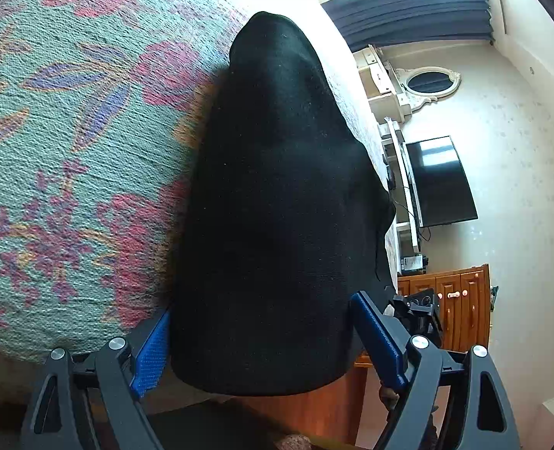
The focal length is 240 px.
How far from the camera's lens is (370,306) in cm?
10.2

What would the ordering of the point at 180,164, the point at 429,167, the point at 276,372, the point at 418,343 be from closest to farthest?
1. the point at 418,343
2. the point at 276,372
3. the point at 180,164
4. the point at 429,167

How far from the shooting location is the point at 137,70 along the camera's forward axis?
9.3cm

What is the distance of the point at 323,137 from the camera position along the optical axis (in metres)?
0.141

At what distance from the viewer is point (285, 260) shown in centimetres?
10.1

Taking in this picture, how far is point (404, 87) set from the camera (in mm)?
2128

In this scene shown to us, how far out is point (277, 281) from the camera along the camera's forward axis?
9.9 cm

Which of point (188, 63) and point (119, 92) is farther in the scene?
point (188, 63)

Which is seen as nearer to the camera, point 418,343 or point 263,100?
point 418,343

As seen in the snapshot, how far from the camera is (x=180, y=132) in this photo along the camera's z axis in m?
0.118

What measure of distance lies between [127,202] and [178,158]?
0.040 m

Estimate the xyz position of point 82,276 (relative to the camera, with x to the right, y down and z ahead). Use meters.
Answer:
(-0.073, 0.019, 0.065)

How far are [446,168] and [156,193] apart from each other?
85.59 inches

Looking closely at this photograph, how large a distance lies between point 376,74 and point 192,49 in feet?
8.716

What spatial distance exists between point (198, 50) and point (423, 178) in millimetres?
2062

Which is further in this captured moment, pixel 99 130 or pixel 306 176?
pixel 306 176

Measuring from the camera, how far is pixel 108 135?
0.264ft

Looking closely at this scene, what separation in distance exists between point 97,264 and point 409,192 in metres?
2.042

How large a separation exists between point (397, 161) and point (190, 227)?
218.0 cm

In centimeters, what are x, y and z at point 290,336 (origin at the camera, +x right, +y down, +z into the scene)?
(0.6, 4.9, 9.7)

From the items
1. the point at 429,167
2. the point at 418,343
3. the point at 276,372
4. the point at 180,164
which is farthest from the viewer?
the point at 429,167

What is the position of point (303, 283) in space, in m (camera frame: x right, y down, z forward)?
(0.012, 0.026, 0.102)

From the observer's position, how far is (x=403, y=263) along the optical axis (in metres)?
1.609
